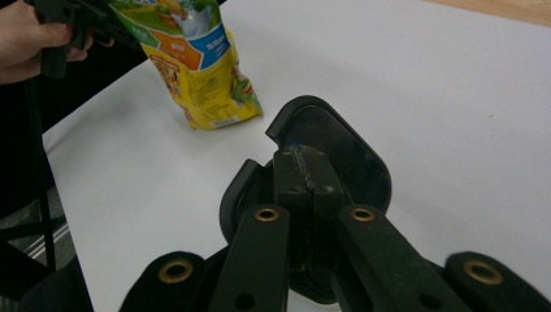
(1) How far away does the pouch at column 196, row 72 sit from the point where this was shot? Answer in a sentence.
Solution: I'd say 9.9 in.
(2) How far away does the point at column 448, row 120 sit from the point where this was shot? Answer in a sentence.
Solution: I'd say 10.1 in.
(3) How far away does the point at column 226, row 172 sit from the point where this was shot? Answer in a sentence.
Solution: I'd say 11.8 in.
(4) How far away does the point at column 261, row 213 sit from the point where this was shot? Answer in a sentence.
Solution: I'd say 2.9 in.
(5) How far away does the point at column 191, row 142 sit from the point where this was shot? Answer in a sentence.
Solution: I'd say 13.4 in.
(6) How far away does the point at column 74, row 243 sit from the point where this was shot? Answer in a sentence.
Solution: I'd say 12.2 in.
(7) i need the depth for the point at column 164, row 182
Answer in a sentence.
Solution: Its depth is about 12.5 in.
